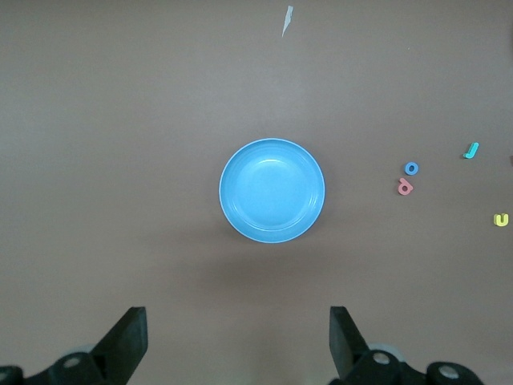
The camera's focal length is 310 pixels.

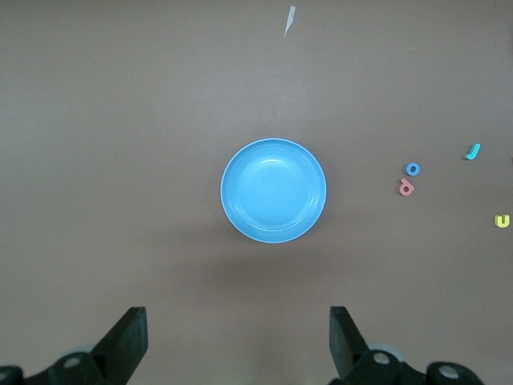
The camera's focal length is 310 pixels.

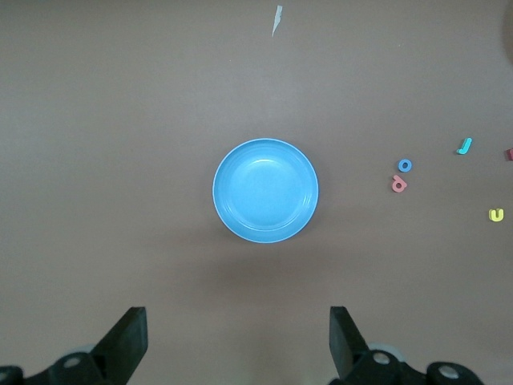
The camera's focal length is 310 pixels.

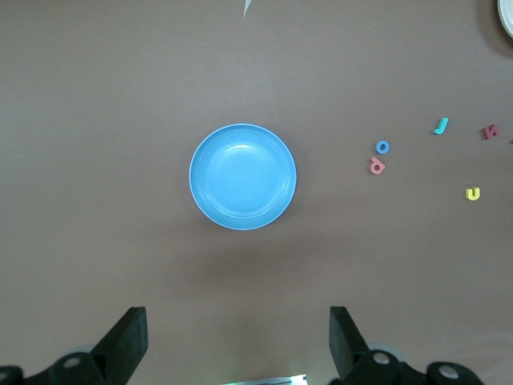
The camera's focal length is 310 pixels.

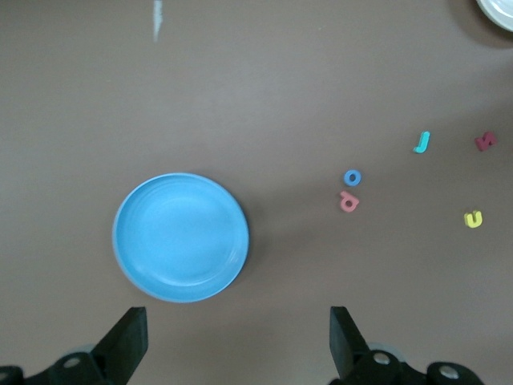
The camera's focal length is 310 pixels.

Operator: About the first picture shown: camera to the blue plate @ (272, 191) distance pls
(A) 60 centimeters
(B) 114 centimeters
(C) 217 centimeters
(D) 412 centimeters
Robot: (A) 60 centimeters
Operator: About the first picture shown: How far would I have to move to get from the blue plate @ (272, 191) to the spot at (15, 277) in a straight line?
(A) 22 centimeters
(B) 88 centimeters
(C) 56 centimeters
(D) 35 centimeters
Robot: (C) 56 centimeters
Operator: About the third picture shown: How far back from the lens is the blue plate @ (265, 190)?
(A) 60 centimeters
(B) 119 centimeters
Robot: (A) 60 centimeters
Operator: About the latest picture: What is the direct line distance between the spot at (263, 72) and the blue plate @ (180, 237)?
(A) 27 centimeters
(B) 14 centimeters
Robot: (A) 27 centimeters
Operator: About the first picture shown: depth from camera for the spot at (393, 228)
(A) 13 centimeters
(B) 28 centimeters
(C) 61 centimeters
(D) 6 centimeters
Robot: (C) 61 centimeters
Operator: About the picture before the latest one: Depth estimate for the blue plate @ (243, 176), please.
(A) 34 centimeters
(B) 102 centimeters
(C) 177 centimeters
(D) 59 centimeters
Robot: (D) 59 centimeters
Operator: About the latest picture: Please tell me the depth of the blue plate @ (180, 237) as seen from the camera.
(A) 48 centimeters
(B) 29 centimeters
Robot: (A) 48 centimeters
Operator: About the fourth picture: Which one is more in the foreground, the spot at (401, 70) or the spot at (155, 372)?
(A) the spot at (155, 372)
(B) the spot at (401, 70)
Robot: (B) the spot at (401, 70)
